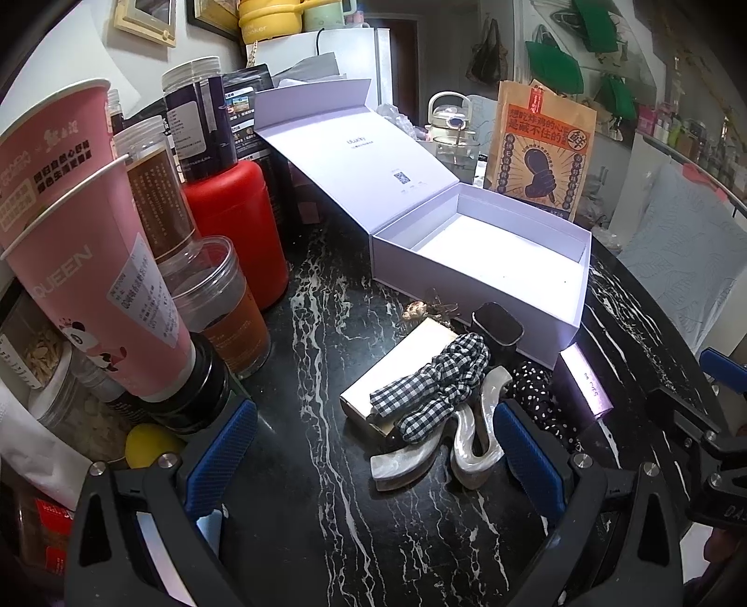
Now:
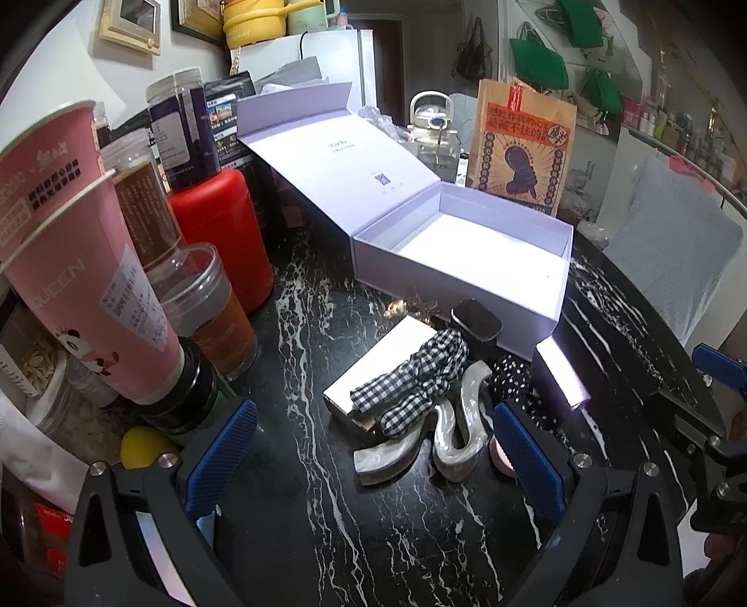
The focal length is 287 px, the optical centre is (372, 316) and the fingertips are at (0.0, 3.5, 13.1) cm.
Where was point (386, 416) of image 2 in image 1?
[407, 421]
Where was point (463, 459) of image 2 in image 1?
[484, 467]
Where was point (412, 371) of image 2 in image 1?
[435, 375]
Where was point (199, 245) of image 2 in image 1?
[214, 238]
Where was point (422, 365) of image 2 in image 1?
[445, 369]
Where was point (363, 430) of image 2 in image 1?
[381, 435]
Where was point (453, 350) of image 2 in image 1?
[475, 355]
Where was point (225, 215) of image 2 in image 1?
[241, 209]
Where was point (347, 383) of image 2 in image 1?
[366, 385]
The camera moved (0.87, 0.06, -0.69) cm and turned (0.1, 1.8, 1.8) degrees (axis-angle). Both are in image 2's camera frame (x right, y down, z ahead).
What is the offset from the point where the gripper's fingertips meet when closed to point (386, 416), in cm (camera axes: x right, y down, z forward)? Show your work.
In image 1: (407, 421)
Lens distortion: small
Without the rotation = (407, 421) rotated by (-0.1, -1.8, -1.8) degrees = (401, 420)
Disparity in x = 401 - 386 = 15 px
Pixels from centre = 401 - 372 = 29 px
Depth = (focal length · move right - pixels from centre · move ahead) / disparity = (287 · 0.87 - 29 · (-0.69)) / 15 = (249.69 - (-20.01)) / 15 = 269.7 / 15 = 18.0 cm
Right of the camera ≈ 0.9 cm
Down from the camera ≈ 6.6 cm
From the fingertips = (right, down, depth) - fingertips = (0.9, 6.6, 18.0) - (0.0, 3.5, 13.1) = (0.9, 3.1, 4.9) cm
Would closing now pinch that exact spot? no
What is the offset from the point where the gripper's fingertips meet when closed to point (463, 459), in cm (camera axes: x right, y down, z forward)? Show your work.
In image 1: (484, 467)
Lens distortion: too large to triangulate
Estimated depth ≈ 15.3 cm
Right of the camera ≈ 5.6 cm
Down from the camera ≈ 8.7 cm
From the fingertips = (right, down, depth) - fingertips = (5.6, 8.7, 15.3) - (0.0, 3.5, 13.1) = (5.6, 5.2, 2.2) cm
Would closing now pinch that exact spot? no
